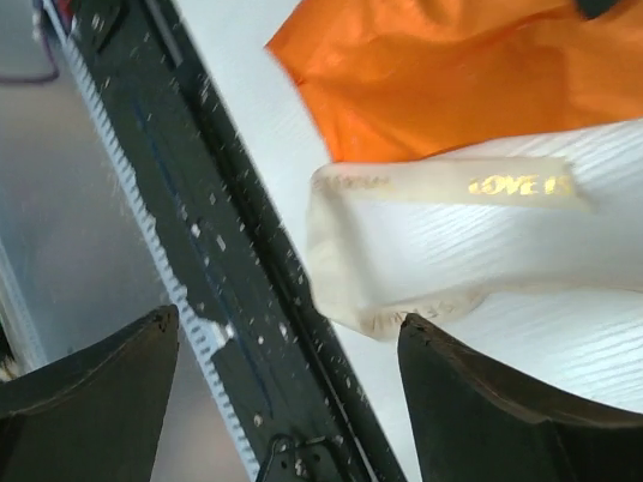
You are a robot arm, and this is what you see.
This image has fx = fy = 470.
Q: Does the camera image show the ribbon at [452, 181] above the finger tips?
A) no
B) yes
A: B
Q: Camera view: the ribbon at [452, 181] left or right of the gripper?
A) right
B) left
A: A
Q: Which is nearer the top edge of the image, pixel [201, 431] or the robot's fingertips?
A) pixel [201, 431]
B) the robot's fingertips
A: B
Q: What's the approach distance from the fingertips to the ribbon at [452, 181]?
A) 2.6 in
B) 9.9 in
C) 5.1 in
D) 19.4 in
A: C
